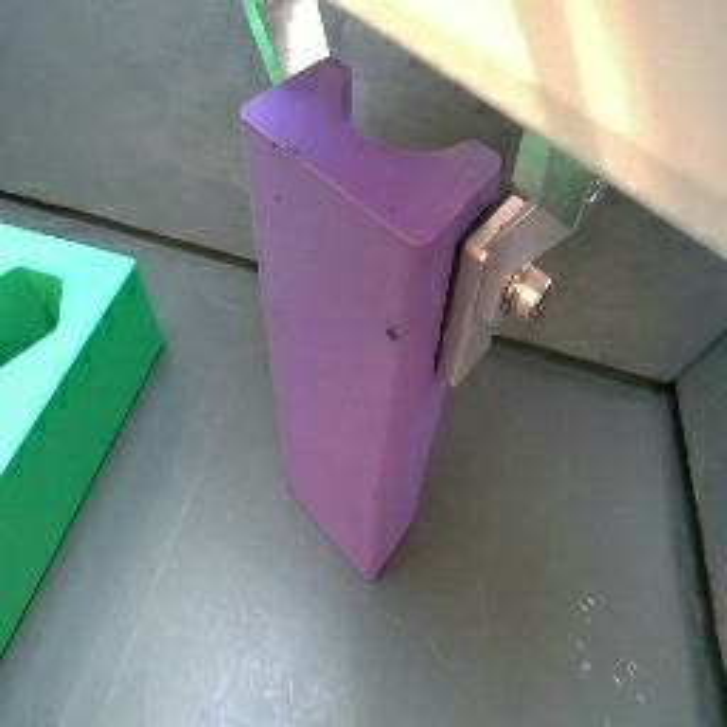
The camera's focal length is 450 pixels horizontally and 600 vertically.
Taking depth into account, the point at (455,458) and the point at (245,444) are 4.5 inches apart.
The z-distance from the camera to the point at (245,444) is 9.5 inches.
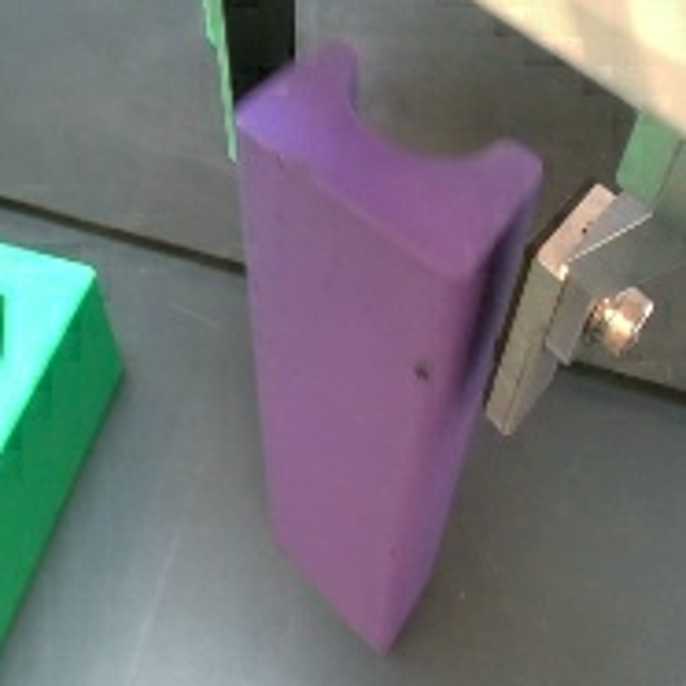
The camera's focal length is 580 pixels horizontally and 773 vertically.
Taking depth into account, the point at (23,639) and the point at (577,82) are 11.6 inches apart.
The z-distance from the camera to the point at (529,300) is 4.0 inches.
